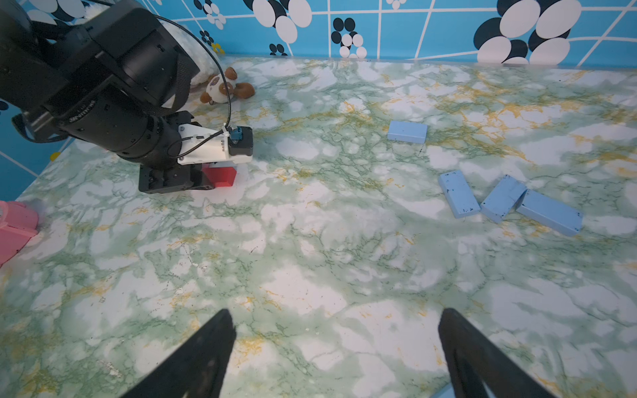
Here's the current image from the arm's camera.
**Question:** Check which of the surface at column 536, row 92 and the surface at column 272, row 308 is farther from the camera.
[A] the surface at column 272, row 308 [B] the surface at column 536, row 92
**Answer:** B

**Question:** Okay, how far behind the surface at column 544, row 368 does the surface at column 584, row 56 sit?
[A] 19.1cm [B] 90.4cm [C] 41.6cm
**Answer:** A

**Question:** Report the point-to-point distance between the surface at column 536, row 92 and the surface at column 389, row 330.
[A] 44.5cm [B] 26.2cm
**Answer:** A

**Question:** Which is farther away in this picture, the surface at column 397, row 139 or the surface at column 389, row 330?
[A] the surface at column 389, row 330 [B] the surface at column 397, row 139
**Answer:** B

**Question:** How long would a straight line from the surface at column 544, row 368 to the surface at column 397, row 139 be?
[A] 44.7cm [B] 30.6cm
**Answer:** B

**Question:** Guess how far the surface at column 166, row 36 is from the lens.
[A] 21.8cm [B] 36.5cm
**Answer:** A

